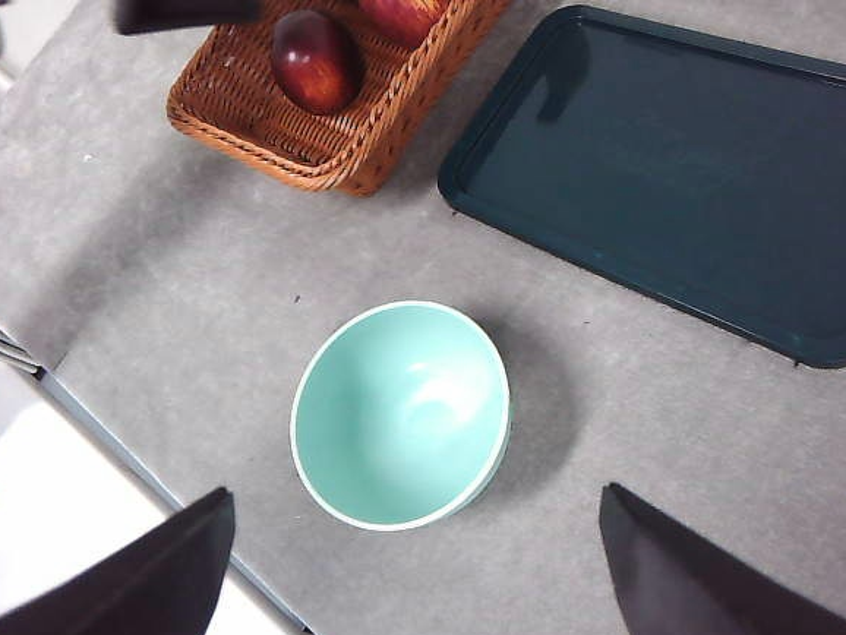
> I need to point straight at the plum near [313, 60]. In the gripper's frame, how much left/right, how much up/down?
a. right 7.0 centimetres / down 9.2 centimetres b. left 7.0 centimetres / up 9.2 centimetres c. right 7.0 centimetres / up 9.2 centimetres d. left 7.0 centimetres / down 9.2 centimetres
b.
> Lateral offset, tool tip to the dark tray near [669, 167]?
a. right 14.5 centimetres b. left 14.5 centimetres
a.
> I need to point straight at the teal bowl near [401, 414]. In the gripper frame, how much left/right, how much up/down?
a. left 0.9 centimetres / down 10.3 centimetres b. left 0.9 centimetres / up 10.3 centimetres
a.
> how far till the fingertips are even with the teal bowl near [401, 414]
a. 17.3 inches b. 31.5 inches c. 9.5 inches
c.
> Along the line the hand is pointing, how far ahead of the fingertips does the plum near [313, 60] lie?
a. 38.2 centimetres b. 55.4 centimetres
a.
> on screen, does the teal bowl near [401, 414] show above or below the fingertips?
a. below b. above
b.
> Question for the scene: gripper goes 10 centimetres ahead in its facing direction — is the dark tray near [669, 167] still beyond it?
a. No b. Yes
b.
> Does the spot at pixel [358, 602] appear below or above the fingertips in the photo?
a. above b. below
b.
